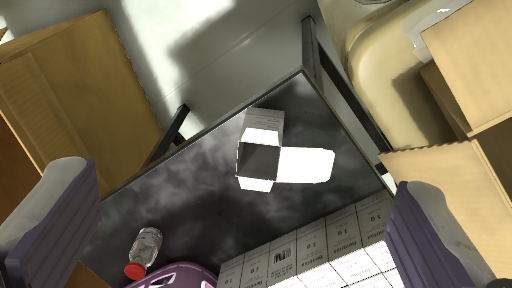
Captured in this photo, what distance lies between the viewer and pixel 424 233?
11.1cm

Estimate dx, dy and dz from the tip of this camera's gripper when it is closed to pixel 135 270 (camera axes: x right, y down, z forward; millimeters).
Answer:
(-126, 118, 300)

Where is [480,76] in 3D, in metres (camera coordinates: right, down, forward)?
(0.148, -0.045, 0.268)

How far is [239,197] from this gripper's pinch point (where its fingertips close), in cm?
31.6

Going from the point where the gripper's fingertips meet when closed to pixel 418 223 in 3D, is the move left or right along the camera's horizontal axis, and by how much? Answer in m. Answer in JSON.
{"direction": "right", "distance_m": 0.049}

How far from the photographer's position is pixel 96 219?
131mm

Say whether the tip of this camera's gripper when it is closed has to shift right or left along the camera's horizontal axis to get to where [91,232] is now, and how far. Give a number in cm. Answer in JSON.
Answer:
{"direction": "left", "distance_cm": 4.9}

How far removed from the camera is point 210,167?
0.43 metres

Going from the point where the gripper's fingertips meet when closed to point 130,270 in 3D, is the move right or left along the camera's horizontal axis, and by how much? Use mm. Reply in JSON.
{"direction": "left", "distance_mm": 132}

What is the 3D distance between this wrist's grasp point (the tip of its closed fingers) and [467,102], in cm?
20.9

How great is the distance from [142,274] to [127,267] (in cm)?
1.8

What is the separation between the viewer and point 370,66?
40.7 cm

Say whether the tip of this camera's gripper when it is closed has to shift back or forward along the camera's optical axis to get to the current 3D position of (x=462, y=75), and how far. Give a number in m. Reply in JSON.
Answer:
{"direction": "forward", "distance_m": 0.134}

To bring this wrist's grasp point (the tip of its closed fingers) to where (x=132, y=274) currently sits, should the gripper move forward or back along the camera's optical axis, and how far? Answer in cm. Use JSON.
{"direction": "forward", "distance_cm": 30.3}

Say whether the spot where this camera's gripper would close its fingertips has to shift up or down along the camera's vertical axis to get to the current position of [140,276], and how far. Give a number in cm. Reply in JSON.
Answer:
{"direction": "down", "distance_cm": 12.5}

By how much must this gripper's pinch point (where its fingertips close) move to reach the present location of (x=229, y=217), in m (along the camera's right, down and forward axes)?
(-0.027, 0.066, 0.328)

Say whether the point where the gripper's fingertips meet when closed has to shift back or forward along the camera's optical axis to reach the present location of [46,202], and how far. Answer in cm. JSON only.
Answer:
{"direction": "back", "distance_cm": 3.0}

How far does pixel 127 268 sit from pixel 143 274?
0.060ft

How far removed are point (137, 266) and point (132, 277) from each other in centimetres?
1.9

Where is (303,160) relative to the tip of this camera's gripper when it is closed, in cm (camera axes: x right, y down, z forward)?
(4.3, -0.4, 20.5)
